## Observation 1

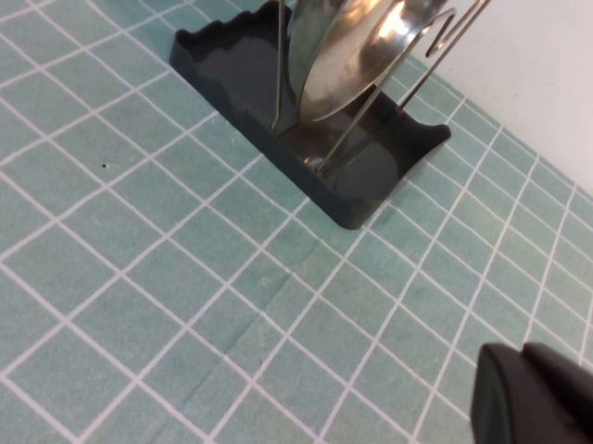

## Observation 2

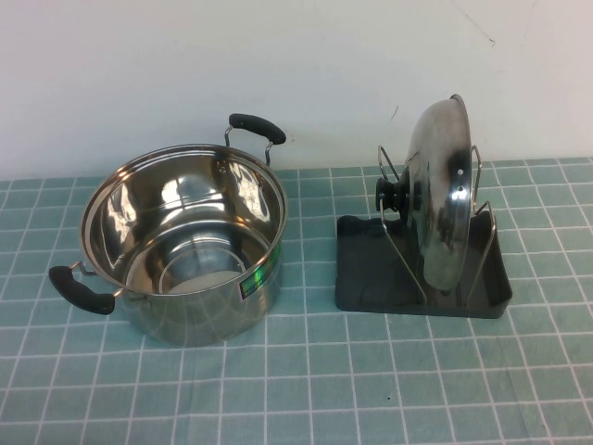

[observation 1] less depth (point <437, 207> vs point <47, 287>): point <47, 287>
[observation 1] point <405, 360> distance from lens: 35.7 cm
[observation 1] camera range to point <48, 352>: 27.4 cm
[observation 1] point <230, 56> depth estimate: 45.4 cm
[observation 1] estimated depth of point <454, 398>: 35.6 cm
